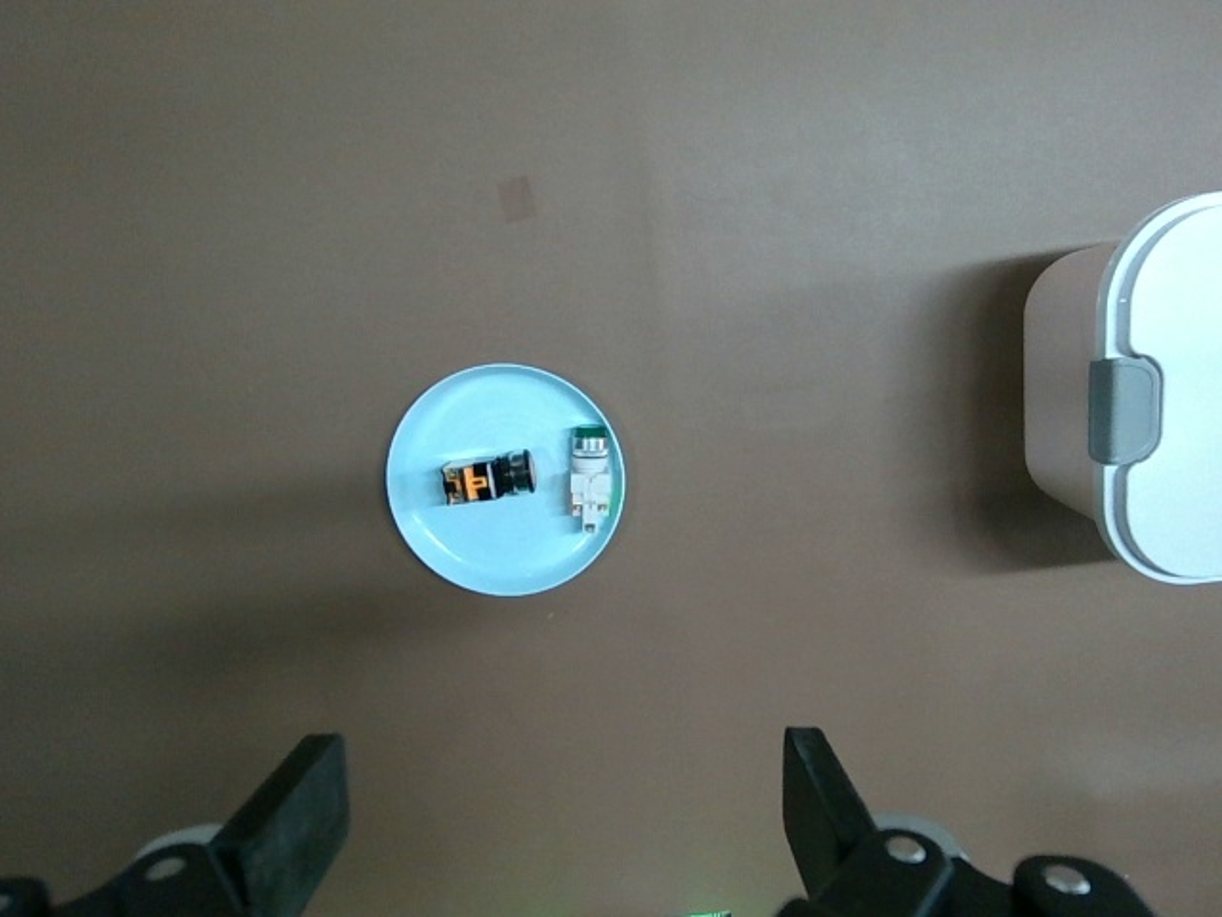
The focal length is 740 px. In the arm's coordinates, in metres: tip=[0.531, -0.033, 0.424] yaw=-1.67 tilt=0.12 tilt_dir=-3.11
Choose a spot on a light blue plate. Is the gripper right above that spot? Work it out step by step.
Light blue plate: pixel (510, 545)
Spot straight below the gripper: (594, 439)
Offset right in the picture ≈ -0.070 m
Offset up in the picture ≈ -0.090 m
Picture right, in the arm's axes = (cos(yaw), sin(yaw)) = (cos(-1.67), sin(-1.67)) = (-0.099, -0.995)
Picture up, in the arm's axes = (-sin(yaw), cos(yaw)) = (0.995, -0.099)
Move = offset right · picture right + offset up · picture up = -0.070 · (-0.099, -0.995) + (-0.090) · (0.995, -0.099) = (-0.083, 0.079) m
Goal = tip + move = (0.531, -0.033) + (-0.083, 0.079) = (0.448, 0.046) m
Length of the move = √((-0.083)² + 0.079²) = 0.115 m
Lined up (within 0.02 m)? 0.115 ≥ 0.02, so no
